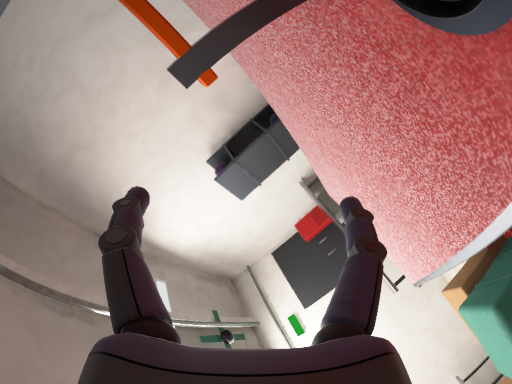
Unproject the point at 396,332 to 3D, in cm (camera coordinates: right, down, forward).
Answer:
(258.8, 258.8, 260.9)

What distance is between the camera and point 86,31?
1.229 meters

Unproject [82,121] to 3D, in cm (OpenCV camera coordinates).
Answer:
(-209.7, -85.2, 180.8)

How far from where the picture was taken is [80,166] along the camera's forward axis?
2088 millimetres

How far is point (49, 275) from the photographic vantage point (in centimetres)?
153.4

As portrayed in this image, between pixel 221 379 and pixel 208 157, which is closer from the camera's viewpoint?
pixel 221 379

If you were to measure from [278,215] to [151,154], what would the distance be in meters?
2.824

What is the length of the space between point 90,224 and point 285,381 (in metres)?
3.764

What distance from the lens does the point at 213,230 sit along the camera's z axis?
3.845 metres

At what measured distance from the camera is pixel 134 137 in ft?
7.432

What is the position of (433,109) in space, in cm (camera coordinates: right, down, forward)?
(34.7, -16.1, 28.1)

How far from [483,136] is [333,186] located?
1701mm

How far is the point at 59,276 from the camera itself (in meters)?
1.668

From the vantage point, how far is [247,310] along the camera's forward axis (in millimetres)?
4577

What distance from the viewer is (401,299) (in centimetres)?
288.4

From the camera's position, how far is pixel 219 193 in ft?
11.095

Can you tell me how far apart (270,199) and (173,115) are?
2.360m

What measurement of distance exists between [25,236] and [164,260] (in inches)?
107.13

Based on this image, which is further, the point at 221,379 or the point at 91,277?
the point at 91,277

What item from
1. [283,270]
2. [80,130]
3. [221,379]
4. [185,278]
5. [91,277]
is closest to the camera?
[221,379]

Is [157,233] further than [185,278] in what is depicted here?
No

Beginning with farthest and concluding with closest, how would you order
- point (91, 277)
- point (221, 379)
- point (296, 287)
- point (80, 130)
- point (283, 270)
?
point (283, 270) → point (296, 287) → point (91, 277) → point (80, 130) → point (221, 379)

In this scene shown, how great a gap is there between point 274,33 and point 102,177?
2.831 m
